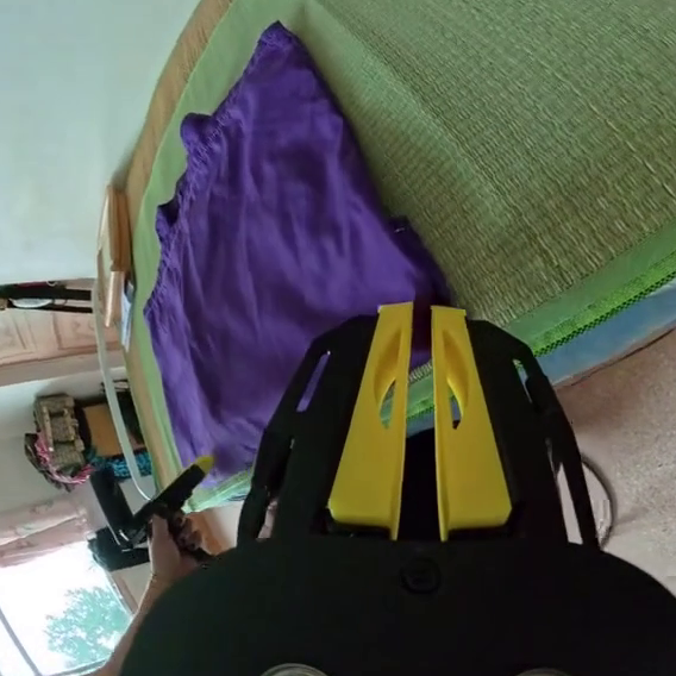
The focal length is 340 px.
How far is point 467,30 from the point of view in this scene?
20.5 centimetres

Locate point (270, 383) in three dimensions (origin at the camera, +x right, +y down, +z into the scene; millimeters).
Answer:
(-86, 58, 430)

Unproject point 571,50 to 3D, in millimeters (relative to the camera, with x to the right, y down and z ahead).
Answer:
(158, -218, 150)

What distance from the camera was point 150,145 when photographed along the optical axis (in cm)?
95.6

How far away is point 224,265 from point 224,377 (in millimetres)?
173

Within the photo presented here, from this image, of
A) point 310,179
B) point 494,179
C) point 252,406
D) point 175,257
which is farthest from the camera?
point 175,257

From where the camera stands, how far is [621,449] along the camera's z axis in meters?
0.76

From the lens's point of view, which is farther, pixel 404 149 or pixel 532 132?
pixel 404 149

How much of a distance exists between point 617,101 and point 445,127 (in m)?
0.14

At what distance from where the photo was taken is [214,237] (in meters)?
0.53

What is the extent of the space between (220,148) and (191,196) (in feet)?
0.46

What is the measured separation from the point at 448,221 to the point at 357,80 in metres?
0.20

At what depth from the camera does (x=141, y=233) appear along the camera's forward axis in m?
1.05

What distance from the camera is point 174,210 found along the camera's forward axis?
0.71 meters

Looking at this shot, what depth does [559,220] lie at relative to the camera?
0.19m

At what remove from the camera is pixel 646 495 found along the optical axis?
70.1 centimetres

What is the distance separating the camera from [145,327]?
1.09 m

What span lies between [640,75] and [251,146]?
1.511 ft

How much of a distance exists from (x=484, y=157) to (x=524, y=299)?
0.12 m

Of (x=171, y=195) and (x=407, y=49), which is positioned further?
(x=171, y=195)

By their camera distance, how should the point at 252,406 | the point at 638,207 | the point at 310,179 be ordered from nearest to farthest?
the point at 638,207 < the point at 310,179 < the point at 252,406

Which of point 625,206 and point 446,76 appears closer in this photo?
point 625,206

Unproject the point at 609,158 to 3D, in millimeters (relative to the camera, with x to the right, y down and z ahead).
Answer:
(175, -122, 153)
